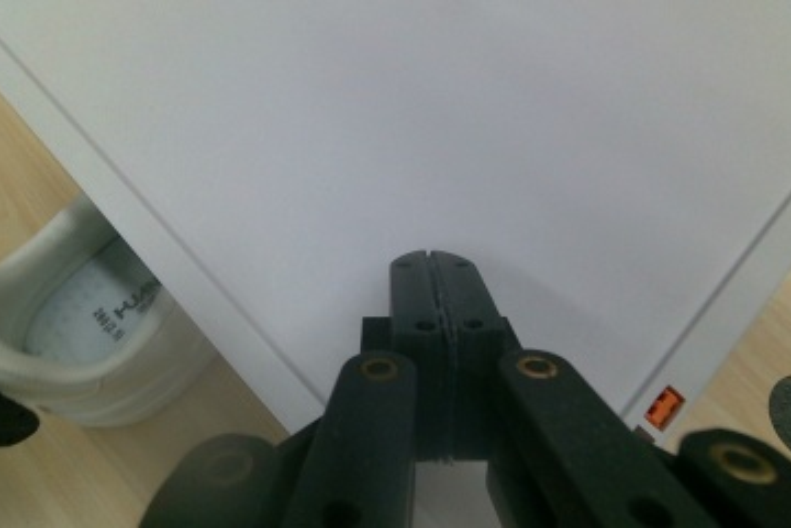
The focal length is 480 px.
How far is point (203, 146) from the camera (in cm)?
13.4
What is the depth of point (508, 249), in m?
0.123
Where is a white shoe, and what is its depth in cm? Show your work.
Position in the image: (80, 337)
Endpoints: (7, 257), (144, 417)
Size in the image = sqrt((144 - 7)**2 + (417 - 257)**2) = 211 px
Actual size ~ 10.5 cm
Distance from the camera = focal length * actual size / size in the image = 480 * 10.5 / 211 = 23.9 cm
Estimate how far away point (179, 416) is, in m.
0.269
